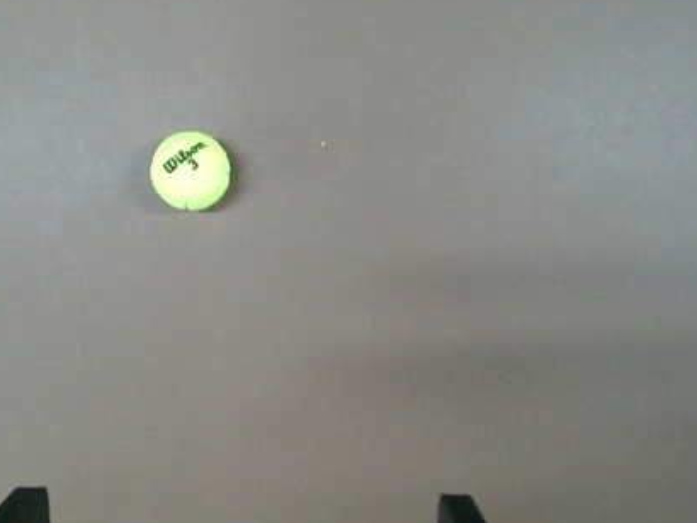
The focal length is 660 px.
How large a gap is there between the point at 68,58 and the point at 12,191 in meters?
0.132

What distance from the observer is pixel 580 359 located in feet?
2.176

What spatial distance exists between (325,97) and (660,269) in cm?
36.3

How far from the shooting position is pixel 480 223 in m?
0.640

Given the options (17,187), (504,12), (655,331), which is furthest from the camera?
(655,331)

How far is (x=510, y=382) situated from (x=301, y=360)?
0.206 metres

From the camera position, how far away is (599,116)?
25.35 inches

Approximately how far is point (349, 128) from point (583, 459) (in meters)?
0.401

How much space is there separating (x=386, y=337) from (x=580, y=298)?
0.191 m

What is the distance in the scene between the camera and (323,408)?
0.638 m

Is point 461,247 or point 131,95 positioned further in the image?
point 461,247

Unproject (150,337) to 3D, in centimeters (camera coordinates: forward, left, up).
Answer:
(61.3, 18.9, -7.2)

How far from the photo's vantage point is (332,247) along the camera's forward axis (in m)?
0.625

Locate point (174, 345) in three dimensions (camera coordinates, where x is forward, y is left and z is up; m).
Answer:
(0.616, 0.167, -0.080)

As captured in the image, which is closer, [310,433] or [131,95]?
[131,95]

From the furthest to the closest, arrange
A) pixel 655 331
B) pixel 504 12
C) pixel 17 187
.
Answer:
1. pixel 655 331
2. pixel 504 12
3. pixel 17 187

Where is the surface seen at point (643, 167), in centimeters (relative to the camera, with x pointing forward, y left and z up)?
(65.4, -27.8, 8.9)

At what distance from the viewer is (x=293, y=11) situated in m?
0.602

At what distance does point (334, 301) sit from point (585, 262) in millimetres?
245

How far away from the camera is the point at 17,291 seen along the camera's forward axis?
59.4cm

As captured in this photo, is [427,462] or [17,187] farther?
[427,462]

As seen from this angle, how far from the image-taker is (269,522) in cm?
64.2

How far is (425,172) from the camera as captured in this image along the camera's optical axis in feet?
2.064
